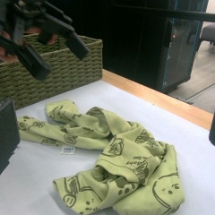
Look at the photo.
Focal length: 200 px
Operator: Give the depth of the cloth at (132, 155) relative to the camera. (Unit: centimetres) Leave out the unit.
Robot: 27.4
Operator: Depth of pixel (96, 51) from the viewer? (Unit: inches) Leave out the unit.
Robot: 22.3
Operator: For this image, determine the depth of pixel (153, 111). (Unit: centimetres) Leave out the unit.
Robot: 47.2
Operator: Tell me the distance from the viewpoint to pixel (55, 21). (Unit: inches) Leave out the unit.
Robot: 10.9
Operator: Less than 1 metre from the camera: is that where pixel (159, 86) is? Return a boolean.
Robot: False
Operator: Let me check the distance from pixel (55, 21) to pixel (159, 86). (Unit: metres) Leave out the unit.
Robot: 1.478
